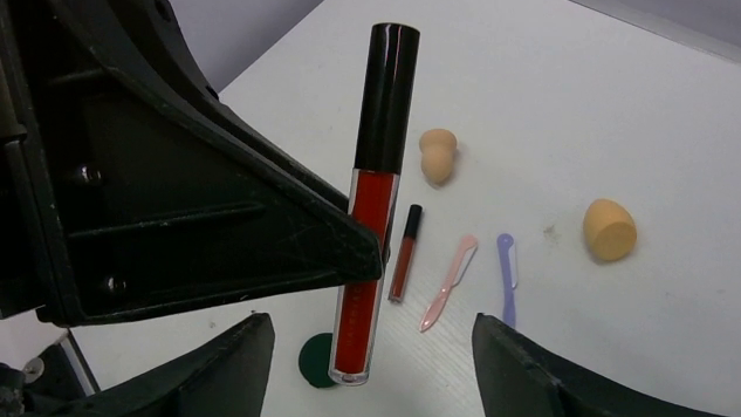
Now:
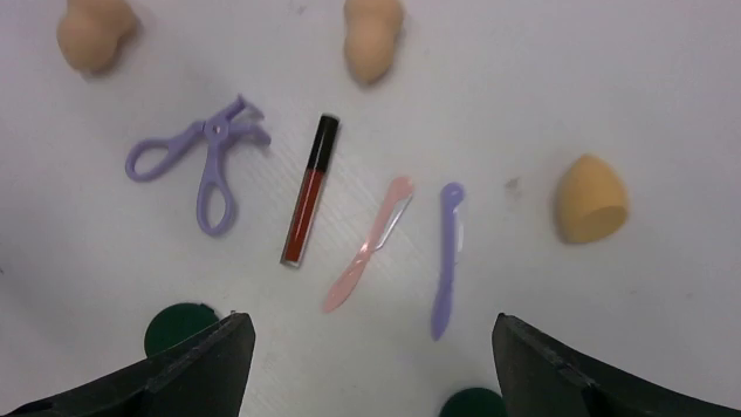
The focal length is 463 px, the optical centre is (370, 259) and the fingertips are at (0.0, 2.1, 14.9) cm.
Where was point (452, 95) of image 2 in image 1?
[498, 182]
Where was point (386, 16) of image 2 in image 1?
[445, 143]
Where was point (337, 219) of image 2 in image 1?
[426, 269]
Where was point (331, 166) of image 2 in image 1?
[420, 236]
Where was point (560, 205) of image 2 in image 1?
[587, 237]
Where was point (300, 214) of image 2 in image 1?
[399, 266]
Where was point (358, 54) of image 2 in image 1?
[430, 167]
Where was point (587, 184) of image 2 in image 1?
[596, 213]
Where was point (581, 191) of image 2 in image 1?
[595, 219]
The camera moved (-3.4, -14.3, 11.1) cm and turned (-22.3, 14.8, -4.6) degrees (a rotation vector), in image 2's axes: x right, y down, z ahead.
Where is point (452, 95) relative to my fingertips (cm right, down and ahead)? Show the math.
Same point in image 1: (498, 182)
Lens distortion: small
Corrected for the turn = (498, 182) rotated by (22.3, -14.8, 4.6) degrees = (398, -12)
Disparity in y = -12 - 95 = -107 px
Pixels from centre = -12 - 259 = -271 px
Depth = (focal length * move down - pixels from centre * move ahead) / disparity = (463 * (-14.3) - (-271) * 11.1) / (-107) = (-6620.9 - (-3008.1)) / (-107) = -3612.8 / (-107) = 33.8 cm
Right of the camera = (x - centre x) * depth / focal length = (452 - 370) * 33.8 / 463 = 6.0 cm
Down from the camera = (y - centre y) * depth / focal length = (95 - 259) * 33.8 / 463 = -12.0 cm
Offset = (right, down, depth) - fingertips = (6.0, -12.0, 33.8) - (0.0, 2.1, 14.9) = (6.0, -14.1, 18.9) cm
Would the fingertips close on that exact spot? no
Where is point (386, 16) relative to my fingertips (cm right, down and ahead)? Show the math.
Same point in image 1: (445, 143)
Lens distortion: small
Corrected for the turn = (445, 143) rotated by (22.3, -14.8, 4.6) degrees = (345, -76)
Disparity in y = -76 - 16 = -92 px
Pixels from centre = -76 - 259 = -335 px
Depth = (focal length * move down - pixels from centre * move ahead) / disparity = (463 * (-14.3) - (-335) * 11.1) / (-92) = (-6620.9 - (-3718.5)) / (-92) = -2902.4 / (-92) = 31.5 cm
Right of the camera: about 1.1 cm
Down from the camera: about -16.7 cm
Offset = (right, down, depth) - fingertips = (1.1, -16.7, 31.5) - (0.0, 2.1, 14.9) = (1.1, -18.8, 16.6) cm
Would the fingertips close on that exact spot? no
